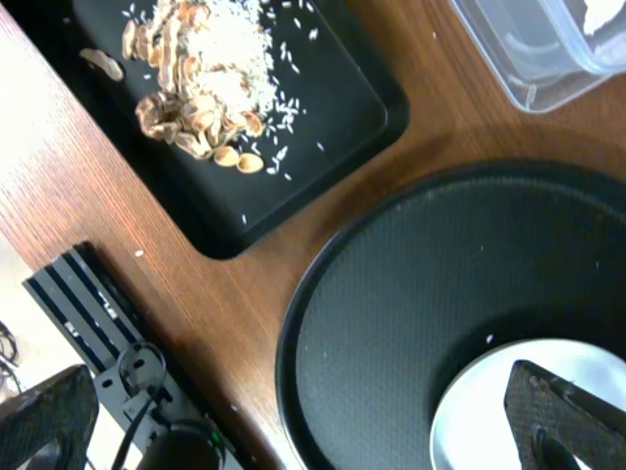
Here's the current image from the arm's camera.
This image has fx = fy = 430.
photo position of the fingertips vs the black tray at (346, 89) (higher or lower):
lower
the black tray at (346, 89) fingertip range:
272 millimetres
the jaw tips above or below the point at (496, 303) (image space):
below
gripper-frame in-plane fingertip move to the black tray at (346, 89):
right by 31 millimetres, up by 31 millimetres
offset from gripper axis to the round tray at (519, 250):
right by 172 millimetres, down by 87 millimetres
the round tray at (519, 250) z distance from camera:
338 millimetres
